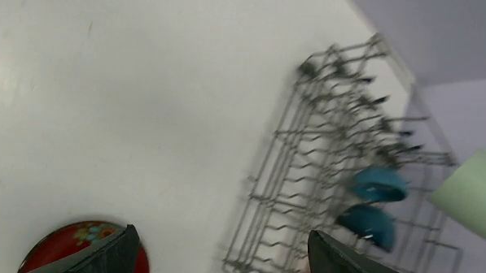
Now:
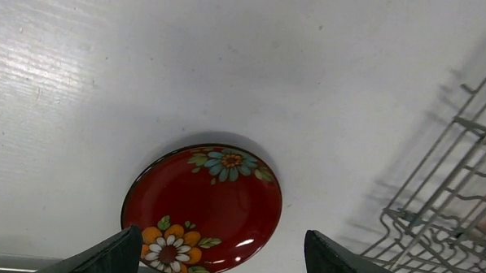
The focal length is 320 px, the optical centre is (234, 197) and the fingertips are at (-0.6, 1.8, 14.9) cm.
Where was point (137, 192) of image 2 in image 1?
[30, 262]
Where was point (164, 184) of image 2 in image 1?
[54, 255]
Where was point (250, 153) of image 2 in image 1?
[122, 227]
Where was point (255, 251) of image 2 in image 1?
out of view
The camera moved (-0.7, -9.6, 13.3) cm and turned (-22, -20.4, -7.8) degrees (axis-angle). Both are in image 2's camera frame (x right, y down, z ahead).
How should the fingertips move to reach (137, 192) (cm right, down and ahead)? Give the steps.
In image 1: (30, 262)
Lens distortion: small
Corrected for the turn = (30, 262) rotated by (22, 20.4, 7.8) degrees = (167, 119)
Disparity in y = 119 − 192 = -73 px
Pixels from centre = 119 − 197 = -78 px
Depth = (focal length × move down − pixels from centre × move ahead) / disparity = (320 × (-9.6) − (-78) × 13.3) / (-73) = (-3072 − (-1037.4)) / (-73) = -2034.6 / (-73) = 27.9 cm
Right of the camera = (x − centre x) × depth / focal length = (137 − 234) × 27.9 / 320 = -8.5 cm
Down from the camera = (y − centre y) × depth / focal length = (192 − 197) × 27.9 / 320 = -0.4 cm
Offset = (right, down, depth) − fingertips = (-8.5, -0.4, 27.9) − (-0.6, 1.8, 14.9) = (-7.9, -2.2, 13.0) cm
Between the fingers? no
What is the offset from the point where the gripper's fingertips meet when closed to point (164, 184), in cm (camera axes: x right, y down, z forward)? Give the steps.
In image 1: (54, 255)
Lens distortion: small
Corrected for the turn = (54, 255) rotated by (22, 20.4, 7.8) degrees = (185, 115)
Disparity in y = 115 − 184 = -69 px
Pixels from centre = 115 − 197 = -82 px
Depth = (focal length × move down − pixels from centre × move ahead) / disparity = (320 × (-9.6) − (-82) × 13.3) / (-69) = (-3072 − (-1090.6)) / (-69) = -1981.4 / (-69) = 28.7 cm
Right of the camera = (x − centre x) × depth / focal length = (164 − 234) × 28.7 / 320 = -6.3 cm
Down from the camera = (y − centre y) × depth / focal length = (184 − 197) × 28.7 / 320 = -1.2 cm
Offset = (right, down, depth) − fingertips = (-6.3, -1.2, 28.7) − (-0.6, 1.8, 14.9) = (-5.7, -3.0, 13.8) cm
Between the fingers? no
